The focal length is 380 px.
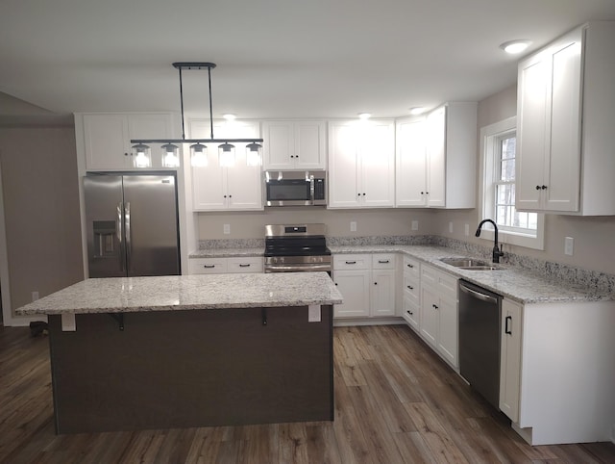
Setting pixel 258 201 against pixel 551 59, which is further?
pixel 258 201

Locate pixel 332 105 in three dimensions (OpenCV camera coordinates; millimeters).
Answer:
(260, -1289, 3906)

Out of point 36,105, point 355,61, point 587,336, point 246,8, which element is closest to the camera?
point 246,8

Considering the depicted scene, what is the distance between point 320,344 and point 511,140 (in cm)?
254

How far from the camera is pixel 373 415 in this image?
265 cm

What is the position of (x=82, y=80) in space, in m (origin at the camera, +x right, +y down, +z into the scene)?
(-1.75, -1.18, 2.98)

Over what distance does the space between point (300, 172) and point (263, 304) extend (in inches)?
101

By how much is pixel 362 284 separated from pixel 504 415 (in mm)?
2068

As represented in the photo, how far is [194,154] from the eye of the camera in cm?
277

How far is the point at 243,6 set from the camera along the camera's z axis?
6.21 feet

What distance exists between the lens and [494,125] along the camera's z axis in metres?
3.51

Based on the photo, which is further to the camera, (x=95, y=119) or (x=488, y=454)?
(x=95, y=119)

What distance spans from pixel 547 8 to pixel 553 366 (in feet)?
6.47

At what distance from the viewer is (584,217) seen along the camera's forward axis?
2.51 metres

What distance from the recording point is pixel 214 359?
253 cm

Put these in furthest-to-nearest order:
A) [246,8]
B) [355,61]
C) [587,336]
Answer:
[355,61]
[587,336]
[246,8]

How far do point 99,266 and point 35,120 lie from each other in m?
1.86

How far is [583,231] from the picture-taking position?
2.52 metres

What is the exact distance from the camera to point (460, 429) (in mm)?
2459

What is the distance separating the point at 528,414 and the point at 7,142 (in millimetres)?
5831

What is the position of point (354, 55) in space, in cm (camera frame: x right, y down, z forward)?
(31, -117, 254)

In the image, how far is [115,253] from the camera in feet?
13.2
